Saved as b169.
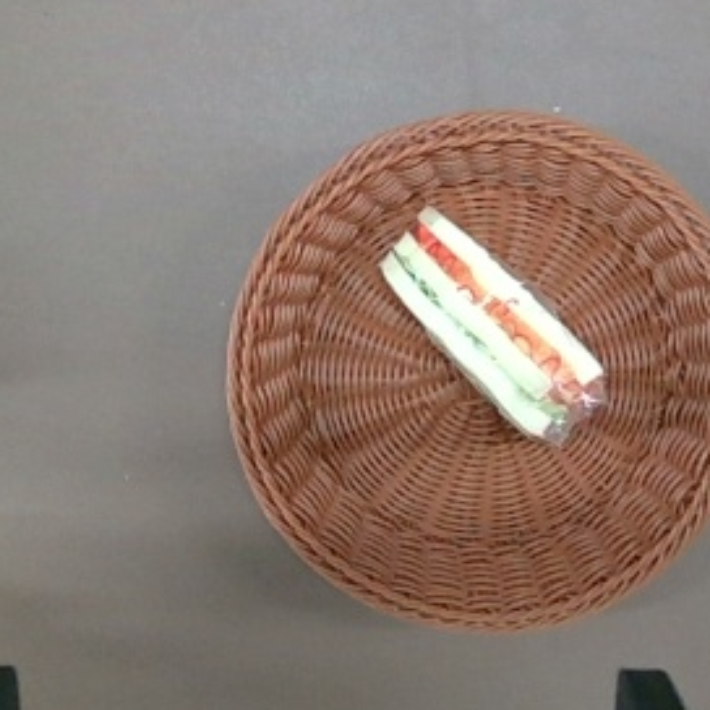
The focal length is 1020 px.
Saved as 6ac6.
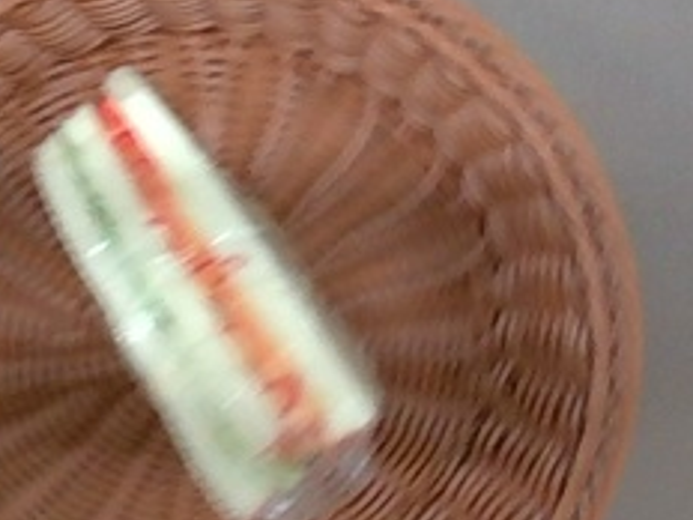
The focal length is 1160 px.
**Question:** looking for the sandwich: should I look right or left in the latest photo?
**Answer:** left

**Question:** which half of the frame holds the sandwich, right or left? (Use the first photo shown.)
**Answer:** right

